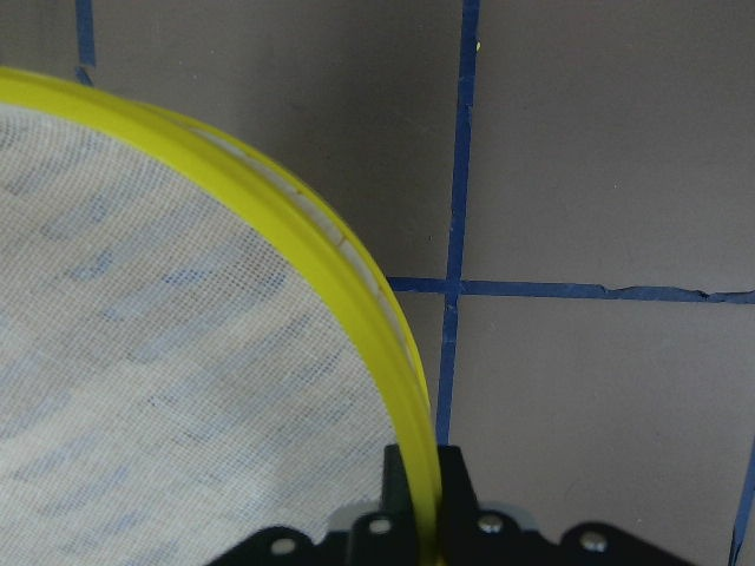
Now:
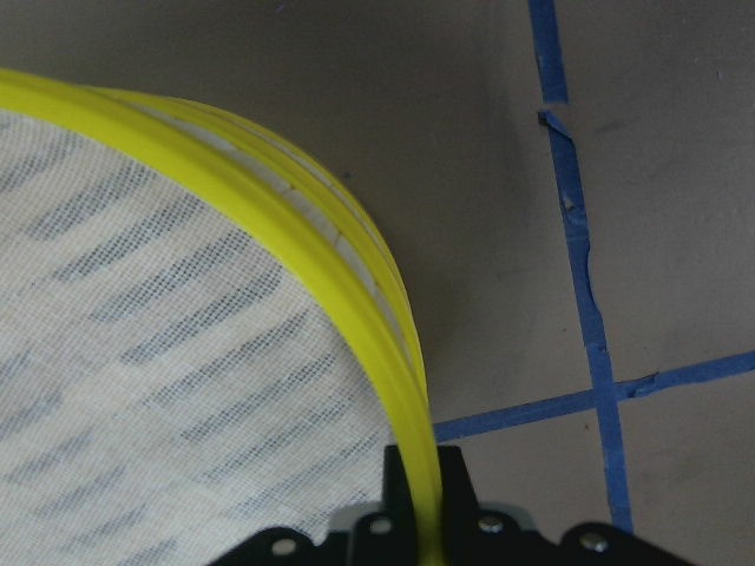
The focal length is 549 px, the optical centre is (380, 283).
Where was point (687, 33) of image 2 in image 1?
[173, 43]
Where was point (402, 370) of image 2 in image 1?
moved
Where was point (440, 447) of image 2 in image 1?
on the gripper
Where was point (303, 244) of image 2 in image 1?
moved
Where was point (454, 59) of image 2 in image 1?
[23, 18]
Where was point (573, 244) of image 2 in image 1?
hidden
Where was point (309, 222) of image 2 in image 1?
moved
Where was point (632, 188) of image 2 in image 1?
hidden
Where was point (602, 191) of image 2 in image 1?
hidden
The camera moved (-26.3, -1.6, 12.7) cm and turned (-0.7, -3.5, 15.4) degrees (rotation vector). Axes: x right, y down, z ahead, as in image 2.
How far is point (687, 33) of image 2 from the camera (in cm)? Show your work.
In image 1: (173, 43)
Lens distortion: small
With the camera's turn undone = (173, 43) rotated by (0.7, 3.5, -15.4) degrees = (154, 99)
Shift in x = 154 - 687 = -533 px
Pixels from centre = 154 - 380 = -226 px
Depth = (focal length × move right - pixels from centre × move ahead) / shift = (549 × (-26.3) - (-226) × 12.7) / (-533) = (-14438.7 - (-2870.2)) / (-533) = -11568.5 / (-533) = 21.7 cm
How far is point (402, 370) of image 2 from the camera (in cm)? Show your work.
In image 1: it moved, so can't triangulate
Depth by eye ≈ 11.9 cm
